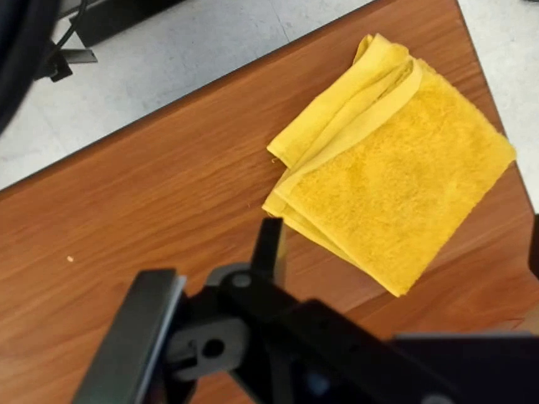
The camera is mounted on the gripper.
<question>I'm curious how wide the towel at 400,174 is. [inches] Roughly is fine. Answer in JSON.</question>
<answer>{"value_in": 7}</answer>
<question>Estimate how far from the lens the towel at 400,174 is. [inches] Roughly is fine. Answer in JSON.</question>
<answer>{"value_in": 16}</answer>
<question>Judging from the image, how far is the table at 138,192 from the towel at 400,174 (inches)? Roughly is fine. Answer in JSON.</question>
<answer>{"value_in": 9}</answer>
